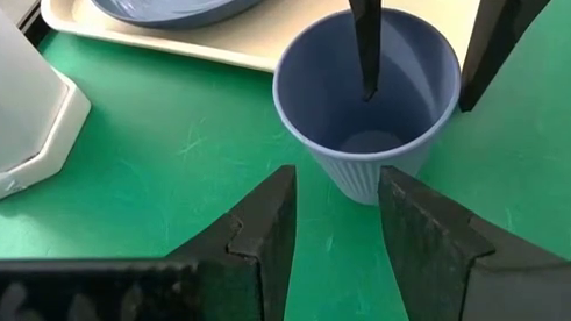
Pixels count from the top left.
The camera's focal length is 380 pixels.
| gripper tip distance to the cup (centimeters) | 15.0 |
